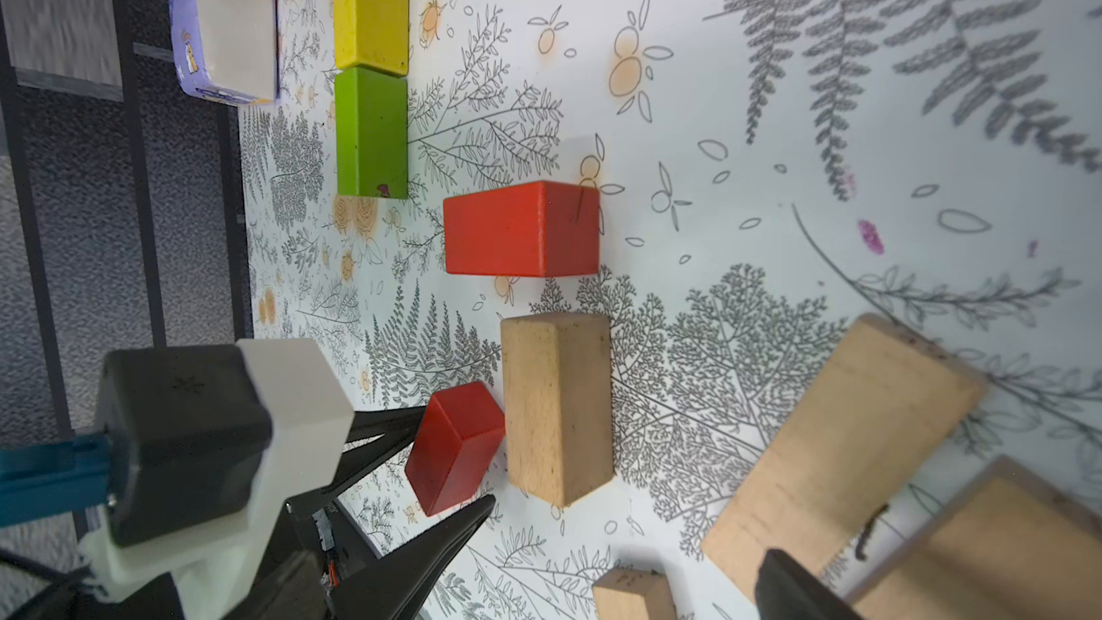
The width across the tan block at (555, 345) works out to 1.5 inches.
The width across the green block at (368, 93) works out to 1.5 inches.
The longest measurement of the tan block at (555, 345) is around 2.4 inches.
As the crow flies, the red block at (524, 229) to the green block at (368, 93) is 5.8 inches.
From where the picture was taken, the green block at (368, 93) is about 9.3 inches away.
